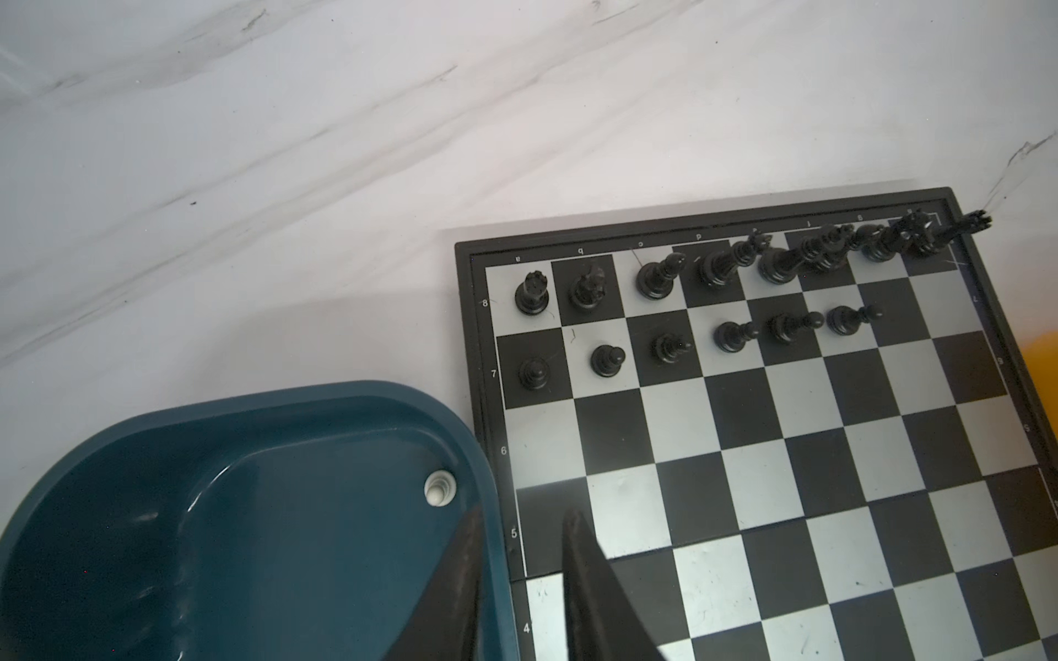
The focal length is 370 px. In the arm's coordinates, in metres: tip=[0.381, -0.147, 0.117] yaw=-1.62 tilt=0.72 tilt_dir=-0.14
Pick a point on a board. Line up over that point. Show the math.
Board: pixel (813, 489)
Where the gripper would land: (506, 483)
Offset right in the image ~ 0.157 m
Offset up in the image ~ -0.006 m
Image right, in the arm's axes = (cos(yaw), sin(yaw)) = (cos(-1.62), sin(-1.62)) = (-0.049, -0.999)
Image up, in the arm's axes = (-sin(yaw), cos(yaw)) = (0.999, -0.049)
Move = offset right * image right + offset up * image up = 0.157 * (-0.049, -0.999) + (-0.006) * (0.999, -0.049) = (-0.014, -0.157) m
Target = tip + move = (0.381, -0.147) + (-0.014, -0.157) = (0.367, -0.304) m
Length of the move = sqrt((-0.014)**2 + (-0.157)**2) = 0.158 m
Lined up already (within 0.02 m)? 0.158 >= 0.02, so no
